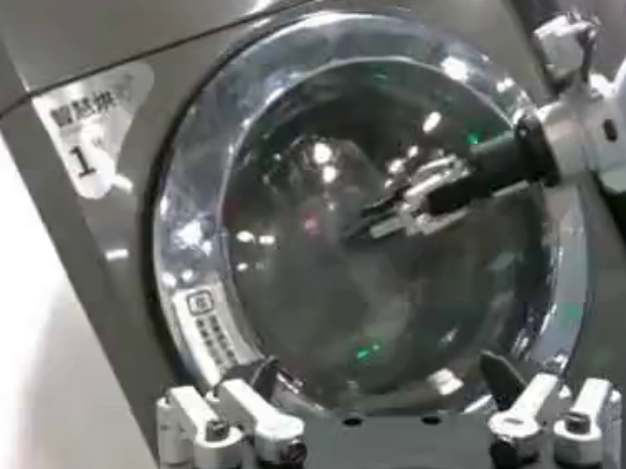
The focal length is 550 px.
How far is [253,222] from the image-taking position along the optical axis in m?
0.656

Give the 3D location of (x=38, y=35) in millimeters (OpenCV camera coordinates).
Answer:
(-290, -211, 607)

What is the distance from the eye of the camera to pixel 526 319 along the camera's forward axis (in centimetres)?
67.9

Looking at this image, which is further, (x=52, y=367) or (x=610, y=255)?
(x=52, y=367)

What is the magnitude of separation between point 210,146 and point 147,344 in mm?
223

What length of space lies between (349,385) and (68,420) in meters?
0.852

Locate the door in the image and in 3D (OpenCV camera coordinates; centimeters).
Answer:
(327, 289), at (2.0, 6.8, 66.9)

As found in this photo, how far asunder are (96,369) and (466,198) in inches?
41.82

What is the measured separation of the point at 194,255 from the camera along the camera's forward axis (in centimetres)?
59.8

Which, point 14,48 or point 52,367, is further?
point 52,367

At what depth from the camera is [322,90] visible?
65.6cm

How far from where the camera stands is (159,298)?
22.85 inches

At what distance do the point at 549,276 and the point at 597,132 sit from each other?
0.300m

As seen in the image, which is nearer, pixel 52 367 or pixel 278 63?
pixel 278 63

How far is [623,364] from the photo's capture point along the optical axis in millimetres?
719

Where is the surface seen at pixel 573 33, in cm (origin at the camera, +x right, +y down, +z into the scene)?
(20.1, -15.4, 40.3)

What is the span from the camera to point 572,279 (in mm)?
679

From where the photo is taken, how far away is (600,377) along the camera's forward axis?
0.707 meters
